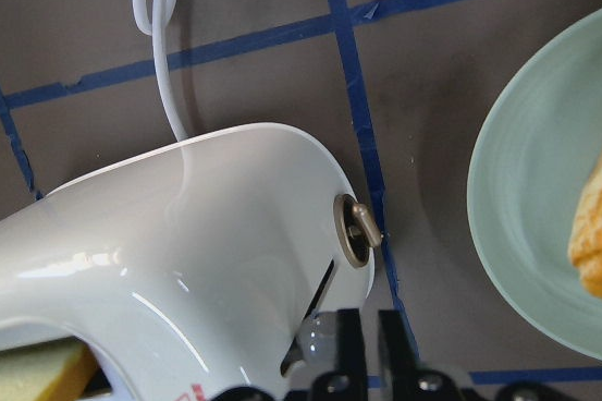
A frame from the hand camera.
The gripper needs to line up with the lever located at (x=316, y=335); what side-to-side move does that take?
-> 1.7 centimetres left
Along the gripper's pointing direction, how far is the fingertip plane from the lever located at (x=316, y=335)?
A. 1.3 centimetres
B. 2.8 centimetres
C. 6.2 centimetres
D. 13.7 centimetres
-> A
